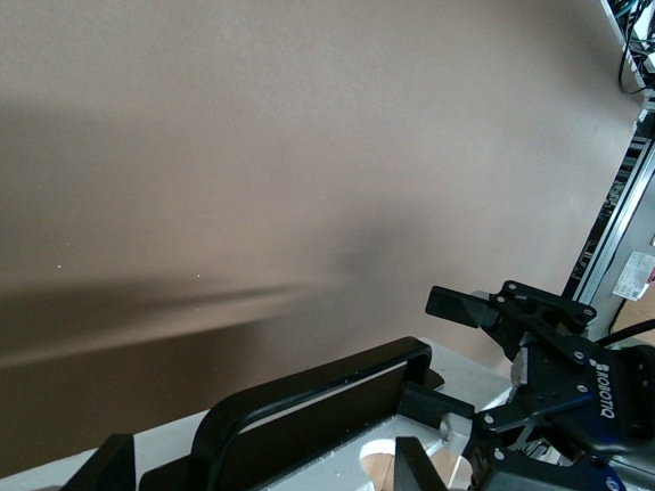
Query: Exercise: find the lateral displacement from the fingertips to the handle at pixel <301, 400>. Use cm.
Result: Just about 1.4 cm to the right.
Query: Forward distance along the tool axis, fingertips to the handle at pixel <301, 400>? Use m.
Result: Still 0.048 m.
